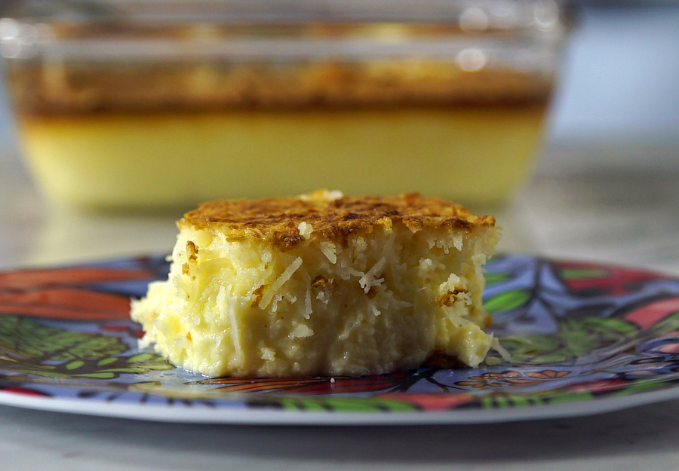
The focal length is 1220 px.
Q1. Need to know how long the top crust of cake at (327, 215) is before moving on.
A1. 6.6 centimetres

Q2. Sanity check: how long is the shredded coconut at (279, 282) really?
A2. 1.3 centimetres

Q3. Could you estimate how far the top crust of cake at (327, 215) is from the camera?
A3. 25.3 centimetres

